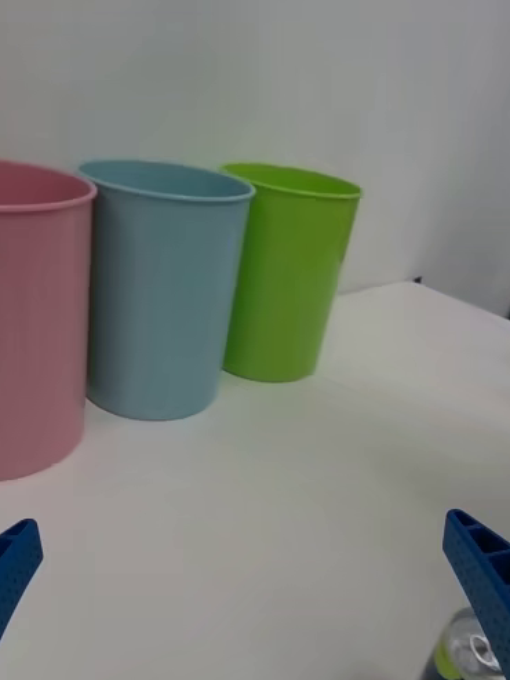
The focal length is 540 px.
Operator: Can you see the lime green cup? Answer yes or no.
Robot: yes
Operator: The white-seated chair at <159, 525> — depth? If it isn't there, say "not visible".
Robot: not visible
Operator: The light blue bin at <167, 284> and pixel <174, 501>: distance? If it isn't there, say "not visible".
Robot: 19 cm
